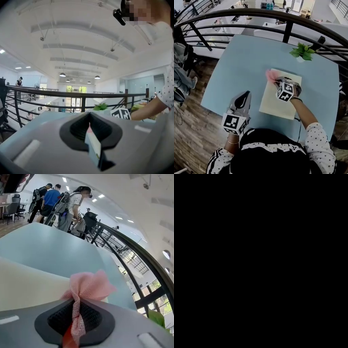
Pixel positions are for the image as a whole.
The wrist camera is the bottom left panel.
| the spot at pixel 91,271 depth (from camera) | 30.6 cm |
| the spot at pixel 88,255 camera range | 41.1 cm |
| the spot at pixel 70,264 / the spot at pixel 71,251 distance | 10.4 cm |
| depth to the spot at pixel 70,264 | 26.4 cm |
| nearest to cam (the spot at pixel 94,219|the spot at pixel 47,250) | the spot at pixel 47,250 |
